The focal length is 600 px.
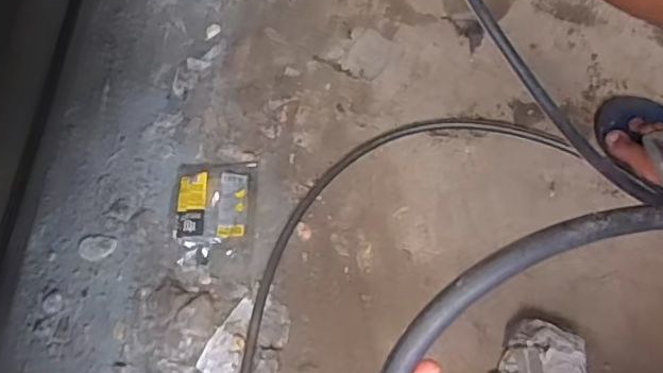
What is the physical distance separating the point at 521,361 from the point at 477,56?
459 mm

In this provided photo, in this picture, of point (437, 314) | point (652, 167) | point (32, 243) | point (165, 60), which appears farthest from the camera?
point (165, 60)

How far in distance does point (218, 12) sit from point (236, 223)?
15.86 inches

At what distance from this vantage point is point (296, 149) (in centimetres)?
90.4

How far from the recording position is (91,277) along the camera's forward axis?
0.85 metres

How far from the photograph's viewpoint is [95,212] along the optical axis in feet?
2.92

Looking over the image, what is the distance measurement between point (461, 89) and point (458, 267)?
10.78 inches

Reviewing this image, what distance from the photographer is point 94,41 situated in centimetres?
103.2

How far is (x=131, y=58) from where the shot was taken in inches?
39.21

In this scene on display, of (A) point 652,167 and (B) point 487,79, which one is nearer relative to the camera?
(A) point 652,167

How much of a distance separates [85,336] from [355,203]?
405 mm

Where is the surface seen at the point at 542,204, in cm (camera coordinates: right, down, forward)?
(28.9, 2.3, 82.4)

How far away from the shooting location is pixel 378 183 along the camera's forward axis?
2.830 ft

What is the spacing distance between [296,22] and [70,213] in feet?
1.52

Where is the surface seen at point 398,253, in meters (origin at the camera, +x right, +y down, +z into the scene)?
(0.092, 0.089, 0.828)

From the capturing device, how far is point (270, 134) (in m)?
0.92

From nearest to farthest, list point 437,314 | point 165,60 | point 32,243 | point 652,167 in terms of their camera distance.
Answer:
point 437,314
point 652,167
point 32,243
point 165,60

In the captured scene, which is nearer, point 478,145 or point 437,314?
point 437,314

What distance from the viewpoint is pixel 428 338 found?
11.31 inches

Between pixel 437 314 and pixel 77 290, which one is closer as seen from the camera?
pixel 437 314

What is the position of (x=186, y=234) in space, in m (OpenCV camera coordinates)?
(-0.204, 0.065, 0.853)

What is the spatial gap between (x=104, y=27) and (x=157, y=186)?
0.34 metres

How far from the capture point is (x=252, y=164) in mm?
891
